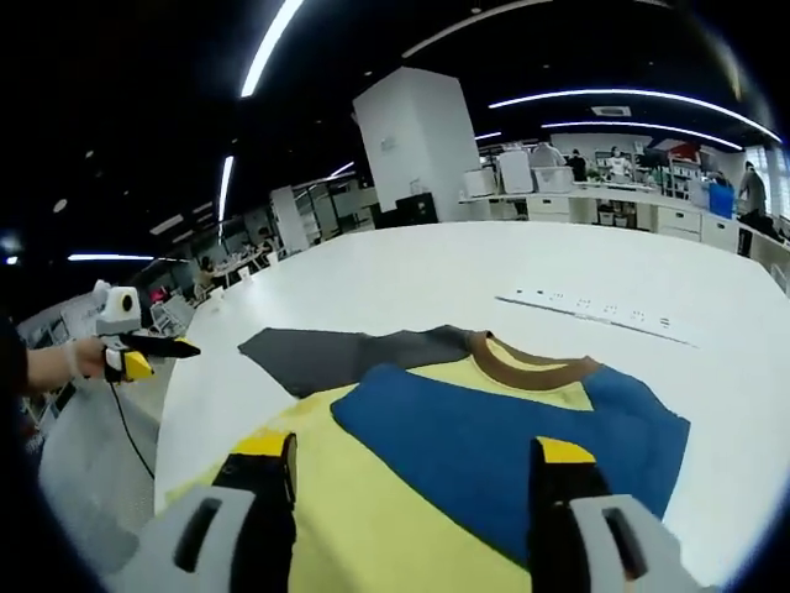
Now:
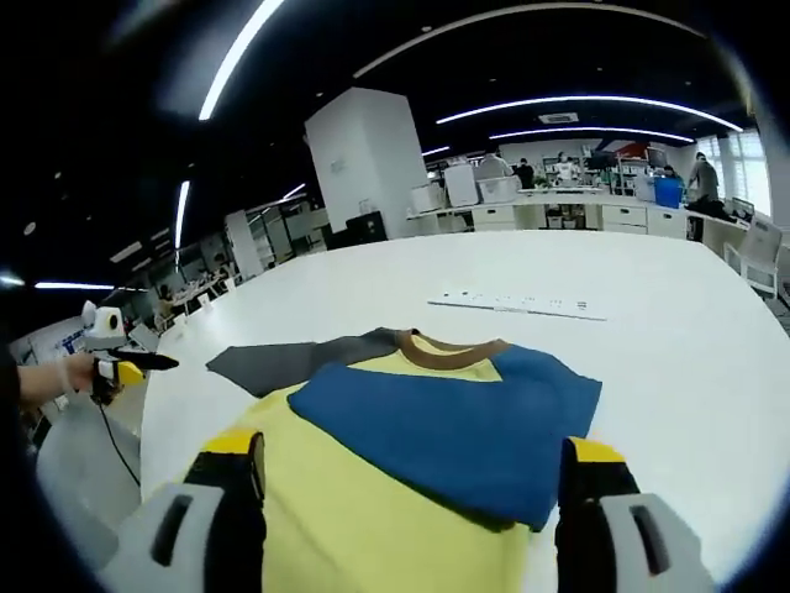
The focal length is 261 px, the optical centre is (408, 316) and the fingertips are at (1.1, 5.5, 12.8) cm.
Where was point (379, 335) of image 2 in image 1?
[446, 334]
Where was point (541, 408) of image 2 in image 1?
[634, 450]
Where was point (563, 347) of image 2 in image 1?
[651, 372]
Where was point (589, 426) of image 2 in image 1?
[677, 475]
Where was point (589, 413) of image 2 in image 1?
[678, 458]
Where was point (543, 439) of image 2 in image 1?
[635, 488]
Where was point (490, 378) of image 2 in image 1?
[580, 406]
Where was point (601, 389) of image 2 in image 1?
[690, 430]
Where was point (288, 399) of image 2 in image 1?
[331, 408]
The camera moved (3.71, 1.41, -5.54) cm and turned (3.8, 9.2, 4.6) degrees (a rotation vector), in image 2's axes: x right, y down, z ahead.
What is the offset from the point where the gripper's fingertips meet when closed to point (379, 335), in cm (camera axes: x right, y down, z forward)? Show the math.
Same point in image 1: (446, 334)
Lens distortion: small
Corrected for the turn = (446, 334) rotated by (-3.8, -9.2, -4.6) degrees = (406, 350)
Shift in x = 406 − 379 = 27 px
Pixels from centre = 406 − 408 = -2 px
Depth = (focal length × move right − pixels from centre × move ahead) ÷ shift = (261 × 3.71 − (-2) × (-5.54)) ÷ 27 = (968.31 − 11.08) ÷ 27 = 957.23 ÷ 27 = 35.5 cm
Right of the camera = (x − centre x) × depth ÷ focal length = (379 − 408) × 35.5 ÷ 261 = -3.9 cm
Down from the camera = (y − centre y) × depth ÷ focal length = (335 − 316) × 35.5 ÷ 261 = 2.6 cm
Offset = (right, down, depth) − fingertips = (-3.9, 2.6, 35.5) − (1.1, 5.5, 12.8) = (-5.0, -2.9, 22.7) cm
Between the fingers? no
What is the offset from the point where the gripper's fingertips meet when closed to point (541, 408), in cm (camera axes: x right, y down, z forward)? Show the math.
Same point in image 1: (634, 450)
Lens distortion: too large to triangulate
Depth ≈ 18.6 cm
Right of the camera ≈ 10.9 cm
Down from the camera ≈ 7.6 cm
Offset = (right, down, depth) − fingertips = (10.9, 7.6, 18.6) − (1.1, 5.5, 12.8) = (9.8, 2.1, 5.8) cm
Between the fingers? no
